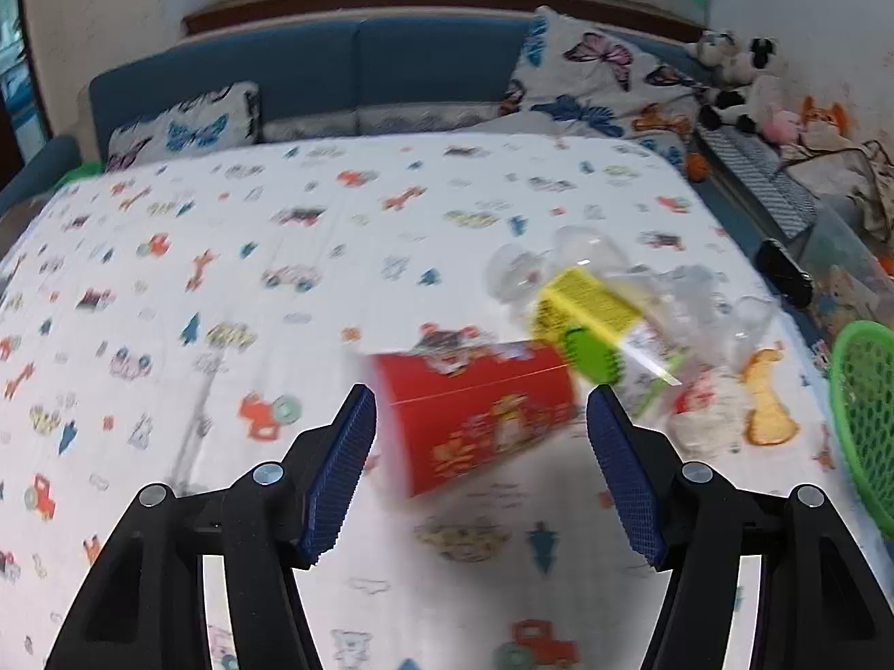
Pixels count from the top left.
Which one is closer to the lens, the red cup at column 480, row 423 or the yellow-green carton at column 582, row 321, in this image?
red cup
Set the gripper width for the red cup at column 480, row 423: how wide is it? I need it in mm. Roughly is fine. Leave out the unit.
61
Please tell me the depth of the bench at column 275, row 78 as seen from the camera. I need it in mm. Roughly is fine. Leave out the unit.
1039
